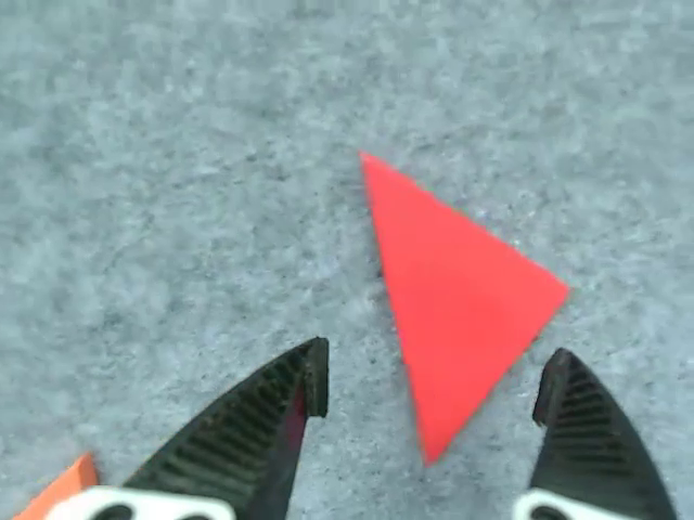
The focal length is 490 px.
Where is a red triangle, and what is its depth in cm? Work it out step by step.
Position in the image: (471, 302)
Edges: (392, 309), (551, 274)
Size in pixels = sqrt((551 - 392)**2 + (309 - 274)**2) = 163 px
Physical size ~ 4.5 cm
Distance = focal length * physical size / size in pixels = 490 * 4.5 / 163 = 13.5 cm
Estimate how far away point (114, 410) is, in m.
0.150
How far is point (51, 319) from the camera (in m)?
0.143
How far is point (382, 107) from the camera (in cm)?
12.7
